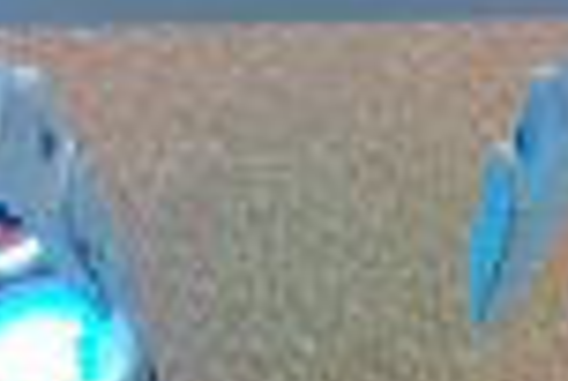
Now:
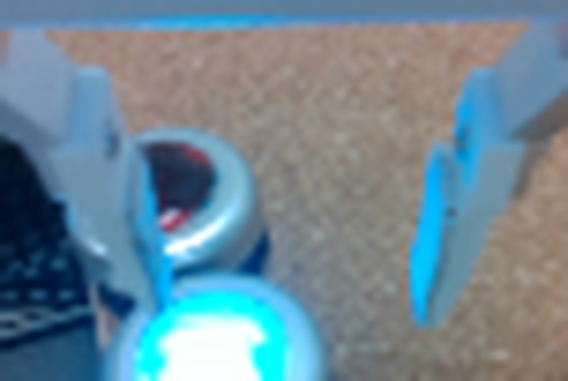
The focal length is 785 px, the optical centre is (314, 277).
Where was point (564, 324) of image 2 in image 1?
[362, 313]
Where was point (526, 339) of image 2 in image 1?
[330, 328]
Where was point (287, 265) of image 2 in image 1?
[120, 277]
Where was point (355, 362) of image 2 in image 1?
[180, 356]
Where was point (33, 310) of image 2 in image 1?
out of view
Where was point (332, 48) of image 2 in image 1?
[166, 91]
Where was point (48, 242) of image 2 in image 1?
out of view
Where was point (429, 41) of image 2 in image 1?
[253, 83]
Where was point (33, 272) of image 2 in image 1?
out of view
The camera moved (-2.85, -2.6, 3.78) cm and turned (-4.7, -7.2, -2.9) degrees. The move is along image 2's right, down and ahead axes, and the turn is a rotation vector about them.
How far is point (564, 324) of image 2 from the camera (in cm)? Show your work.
Same point in image 1: (362, 313)
Lens distortion: small
Without the rotation = (362, 313) rotated by (4.7, 7.2, 2.9) degrees = (462, 254)
Parallax in x = 462 - 564 = -102 px
Pixels from centre = 462 - 314 = 148 px
Depth = (focal length * move right - pixels from centre * move ahead) / parallax = (785 * (-2.85) - 148 * 3.78) / (-102) = (-2237.25 - 559.44) / (-102) = -2796.69 / (-102) = 27.4 cm
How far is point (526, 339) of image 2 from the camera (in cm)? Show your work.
Same point in image 1: (330, 328)
Lens distortion: small
Without the rotation = (330, 328) rotated by (4.7, 7.2, 2.9) degrees = (428, 267)
Parallax in x = 428 - 526 = -98 px
Pixels from centre = 428 - 314 = 114 px
Depth = (focal length * move right - pixels from centre * move ahead) / parallax = (785 * (-2.85) - 114 * 3.78) / (-98) = (-2237.25 - 430.92) / (-98) = -2668.17 / (-98) = 27.2 cm
